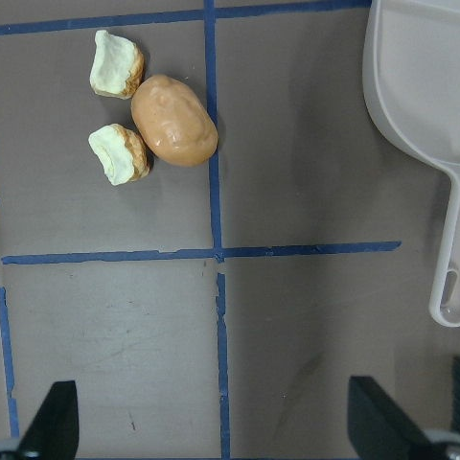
What's the left-right separation from the fingertips to the dustpan handle?
(A) left by 22 centimetres
(B) right by 22 centimetres
B
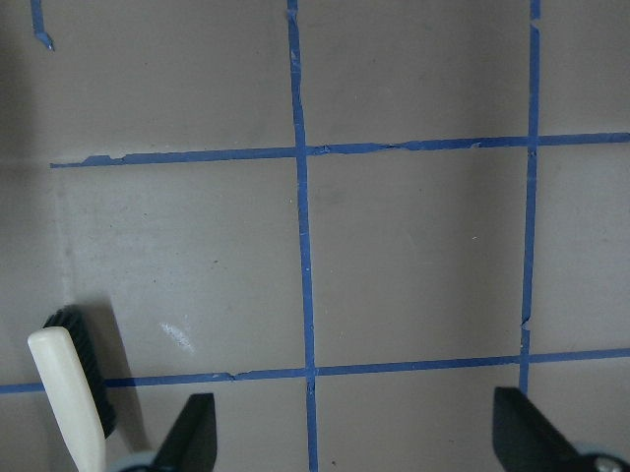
What's the left-right separation from the fingertips to the brush handle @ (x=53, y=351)?
(A) left by 26 centimetres
(B) right by 26 centimetres
A
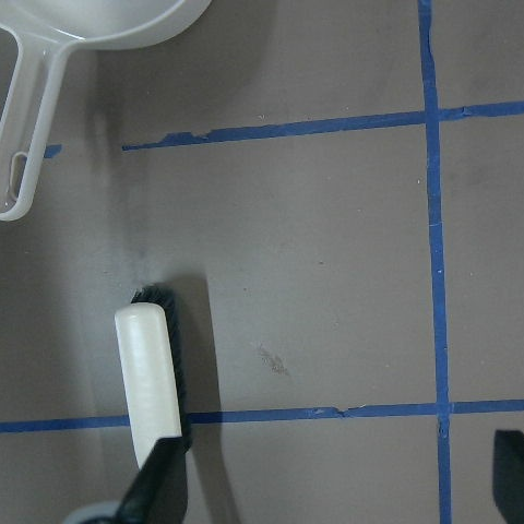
What's the left-right separation from the fingertips to the dustpan handle @ (x=10, y=180)?
(A) left by 21 centimetres
(B) right by 21 centimetres
A
